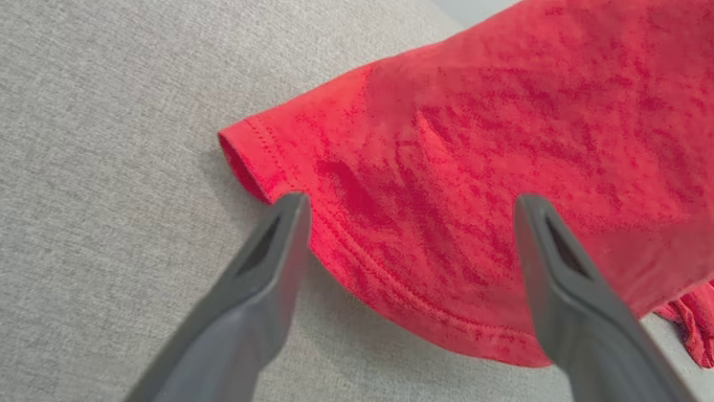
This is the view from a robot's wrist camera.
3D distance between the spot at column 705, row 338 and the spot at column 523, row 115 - 39.6 cm
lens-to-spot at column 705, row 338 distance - 44.1 cm
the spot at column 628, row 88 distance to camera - 16.3 cm
